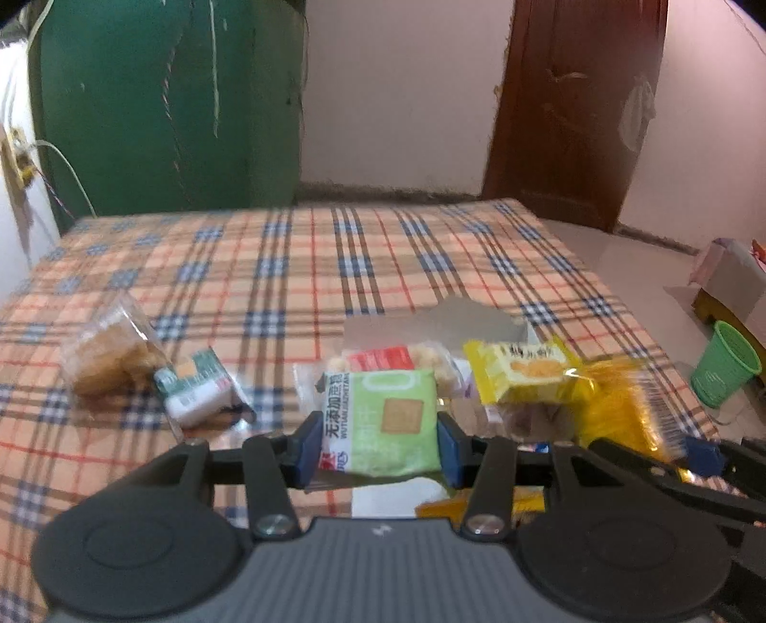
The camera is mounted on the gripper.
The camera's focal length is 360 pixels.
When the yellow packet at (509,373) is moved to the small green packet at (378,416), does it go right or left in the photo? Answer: Left
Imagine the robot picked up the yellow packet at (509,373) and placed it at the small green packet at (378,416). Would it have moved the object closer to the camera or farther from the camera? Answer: Closer
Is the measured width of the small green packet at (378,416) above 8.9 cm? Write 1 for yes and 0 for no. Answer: 0
